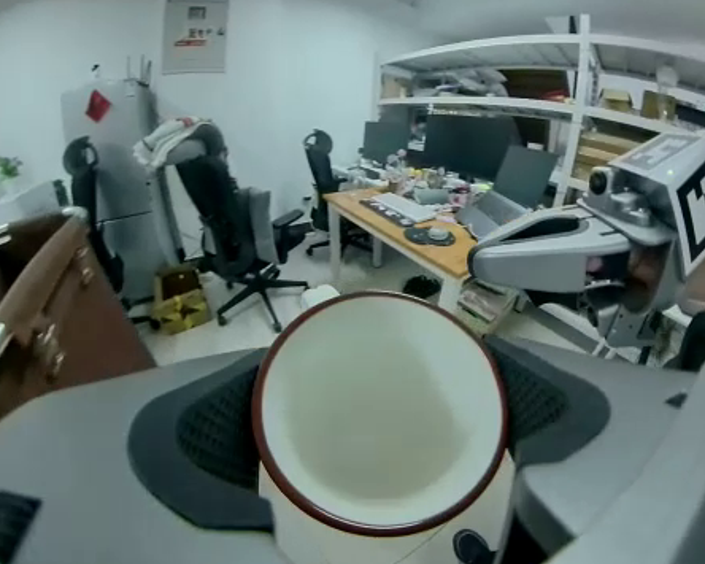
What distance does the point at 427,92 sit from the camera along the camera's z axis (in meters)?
1.86

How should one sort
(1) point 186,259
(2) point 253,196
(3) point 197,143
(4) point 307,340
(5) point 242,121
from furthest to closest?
(1) point 186,259 > (5) point 242,121 > (2) point 253,196 > (3) point 197,143 > (4) point 307,340

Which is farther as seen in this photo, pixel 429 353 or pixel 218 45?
pixel 218 45

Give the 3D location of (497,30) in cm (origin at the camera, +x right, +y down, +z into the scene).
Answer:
(149.4, -255.4, 134.7)

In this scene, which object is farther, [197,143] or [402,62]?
[402,62]

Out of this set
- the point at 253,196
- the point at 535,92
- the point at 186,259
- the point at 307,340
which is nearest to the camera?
the point at 307,340

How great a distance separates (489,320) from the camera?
1.23 metres

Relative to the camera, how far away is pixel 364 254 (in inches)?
86.98

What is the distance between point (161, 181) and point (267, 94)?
42.29 inches

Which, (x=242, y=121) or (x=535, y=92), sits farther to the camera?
(x=535, y=92)

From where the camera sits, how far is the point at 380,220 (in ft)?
3.53

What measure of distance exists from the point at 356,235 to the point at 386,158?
2.502 feet

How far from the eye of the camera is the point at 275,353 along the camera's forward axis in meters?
0.09

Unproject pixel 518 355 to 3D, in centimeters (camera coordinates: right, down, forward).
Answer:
(6.2, 3.1, 8.1)

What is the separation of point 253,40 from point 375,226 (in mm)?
1777

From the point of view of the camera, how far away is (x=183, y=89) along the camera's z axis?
1179 millimetres

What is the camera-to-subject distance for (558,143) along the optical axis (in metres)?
1.81

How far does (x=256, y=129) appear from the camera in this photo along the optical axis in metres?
1.64

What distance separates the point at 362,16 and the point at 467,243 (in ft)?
8.31

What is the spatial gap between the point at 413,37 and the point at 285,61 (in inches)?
66.88

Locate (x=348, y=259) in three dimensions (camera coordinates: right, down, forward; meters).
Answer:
(-0.037, -0.196, 2.146)

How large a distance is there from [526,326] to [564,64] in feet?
6.61

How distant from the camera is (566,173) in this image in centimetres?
94.8
